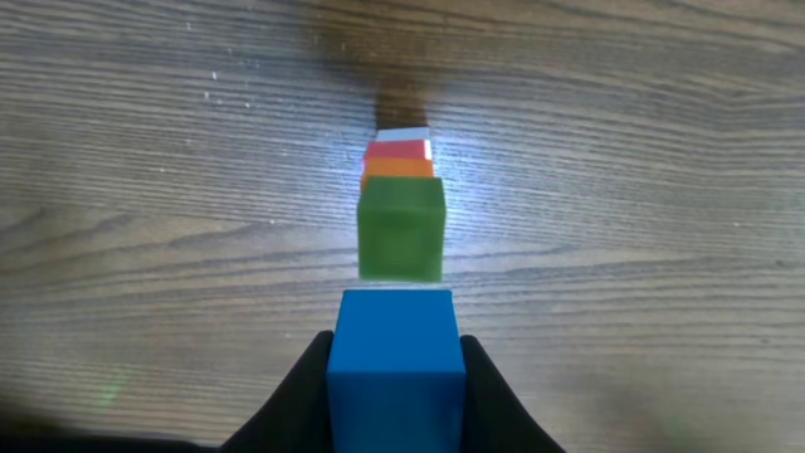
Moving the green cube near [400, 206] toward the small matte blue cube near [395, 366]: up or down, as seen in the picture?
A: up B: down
B
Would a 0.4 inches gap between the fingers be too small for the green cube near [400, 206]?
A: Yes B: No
A
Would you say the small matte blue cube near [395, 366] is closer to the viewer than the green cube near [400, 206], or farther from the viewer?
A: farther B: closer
B
